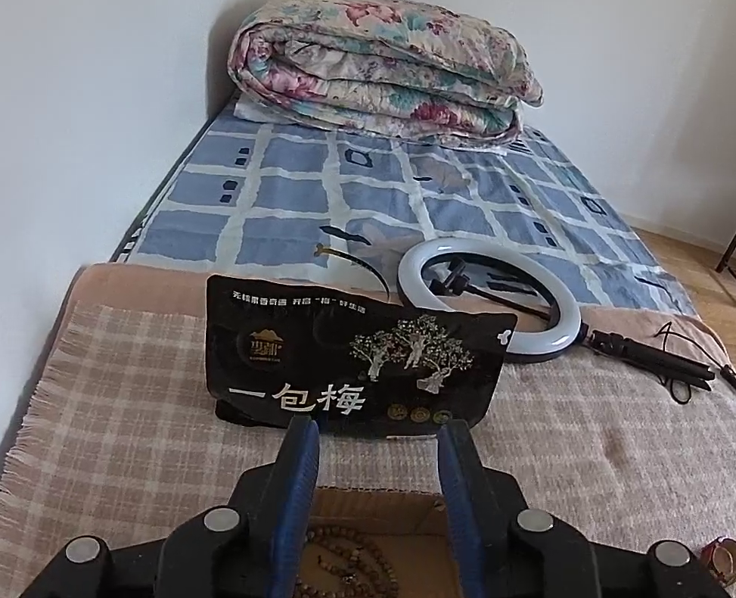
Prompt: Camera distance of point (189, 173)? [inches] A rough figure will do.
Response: In camera coordinates, point (189, 173) has a depth of 31 inches.

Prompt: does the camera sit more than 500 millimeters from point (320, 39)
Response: yep

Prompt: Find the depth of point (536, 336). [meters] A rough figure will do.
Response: The camera sees point (536, 336) at a depth of 0.52 meters.

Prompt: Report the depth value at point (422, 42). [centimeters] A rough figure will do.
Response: Point (422, 42) has a depth from the camera of 92 centimeters.

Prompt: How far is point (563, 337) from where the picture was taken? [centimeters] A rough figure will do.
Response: Point (563, 337) has a depth from the camera of 53 centimeters.

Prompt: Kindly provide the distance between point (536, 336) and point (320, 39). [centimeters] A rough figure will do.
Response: Going straight from point (536, 336) to point (320, 39) covers 78 centimeters.

